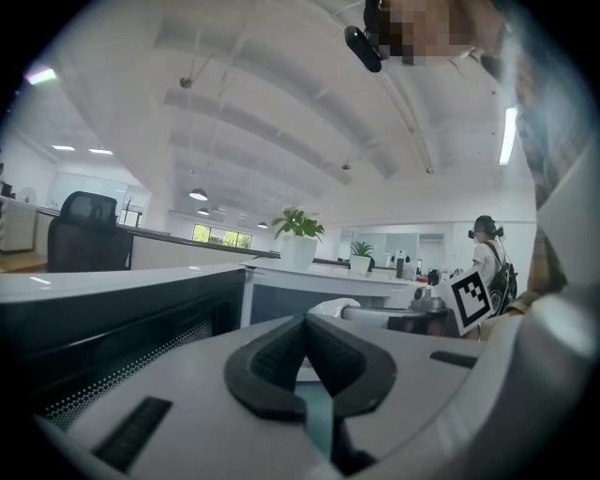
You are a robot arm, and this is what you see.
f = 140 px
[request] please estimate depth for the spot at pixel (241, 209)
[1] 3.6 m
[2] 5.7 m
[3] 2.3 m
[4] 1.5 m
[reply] 2
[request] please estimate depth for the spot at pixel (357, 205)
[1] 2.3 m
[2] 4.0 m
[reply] 2
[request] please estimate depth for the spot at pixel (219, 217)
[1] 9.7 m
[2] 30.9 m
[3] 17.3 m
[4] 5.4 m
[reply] 4
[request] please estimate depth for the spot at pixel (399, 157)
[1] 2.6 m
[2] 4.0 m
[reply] 1
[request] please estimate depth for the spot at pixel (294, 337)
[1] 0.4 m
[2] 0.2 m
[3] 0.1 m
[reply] 3
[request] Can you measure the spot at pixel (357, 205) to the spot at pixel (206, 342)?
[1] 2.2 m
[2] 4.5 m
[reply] 2
